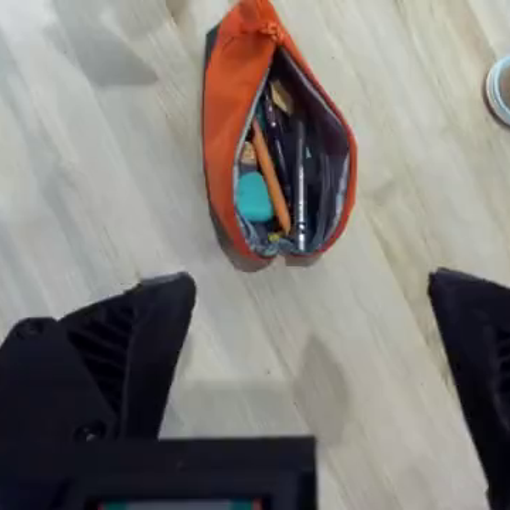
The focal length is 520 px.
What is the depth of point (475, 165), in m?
0.544
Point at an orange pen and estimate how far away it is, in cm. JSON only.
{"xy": [265, 162], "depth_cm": 42.8}
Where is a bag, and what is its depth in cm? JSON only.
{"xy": [278, 133], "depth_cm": 44.4}
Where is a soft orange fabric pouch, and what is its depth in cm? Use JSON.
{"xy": [252, 48], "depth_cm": 39.6}
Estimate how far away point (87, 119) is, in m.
0.436
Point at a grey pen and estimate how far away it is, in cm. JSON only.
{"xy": [299, 200], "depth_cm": 42.7}
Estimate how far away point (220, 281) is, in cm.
44.8
